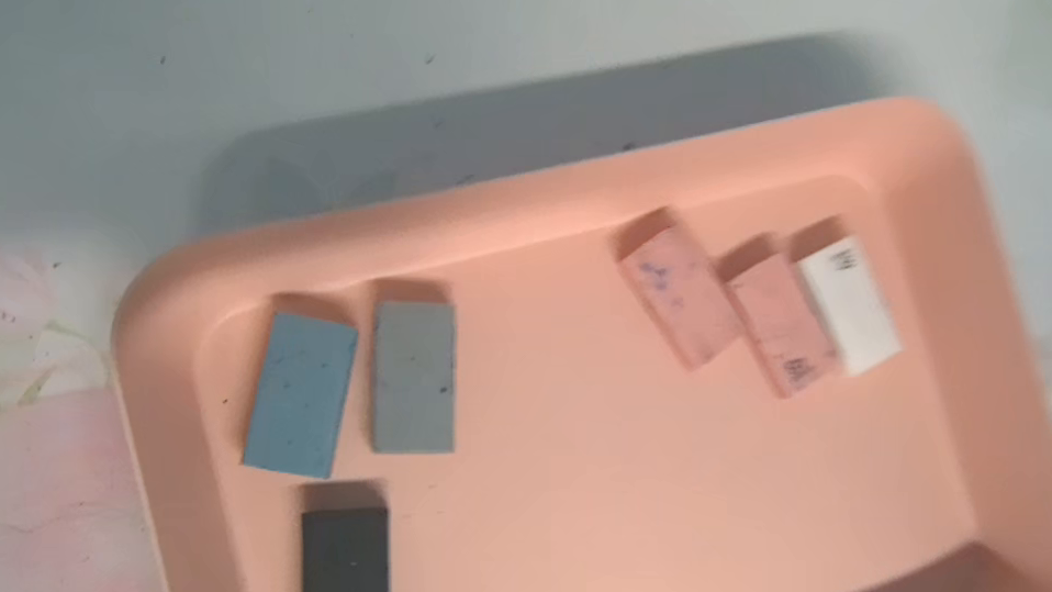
Toward which side of the image, left or right, must the black eraser @ column 339, row 537 move to be horizontally centred? -> Right.
To move the salmon-pink storage box @ column 720, row 583 onto the spot where the blue eraser @ column 310, row 354 is, which way and how far in camera left/right, up/down and forward/back? A rough figure will do. -> Left 13 centimetres; up 7 centimetres; back 3 centimetres.
Based on the photo, is the blue eraser @ column 310, row 354 too wide to grip with fingers that open to 5 centimetres? -> No.
To be placed on the black eraser @ column 339, row 537, does the blue eraser @ column 310, row 354 have to go down or up in the frame? -> Down.
